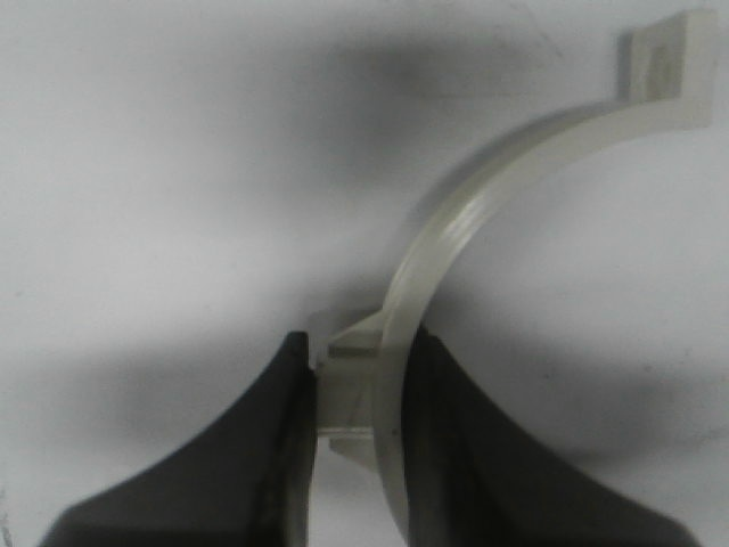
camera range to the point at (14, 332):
130 mm
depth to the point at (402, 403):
123 mm
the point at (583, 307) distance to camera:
136 mm
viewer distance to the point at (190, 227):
128 mm
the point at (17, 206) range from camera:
125 mm
